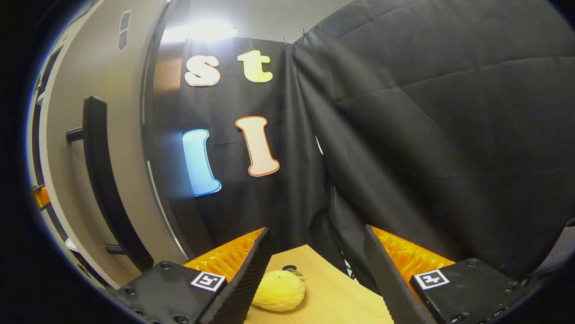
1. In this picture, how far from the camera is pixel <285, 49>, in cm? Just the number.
104.7
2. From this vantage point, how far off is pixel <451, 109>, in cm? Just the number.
40.4
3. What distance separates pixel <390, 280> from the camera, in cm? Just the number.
7.4
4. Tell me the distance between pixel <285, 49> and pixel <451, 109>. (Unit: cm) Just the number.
104.2
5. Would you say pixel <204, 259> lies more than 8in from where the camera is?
No.
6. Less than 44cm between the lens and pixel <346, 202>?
No.
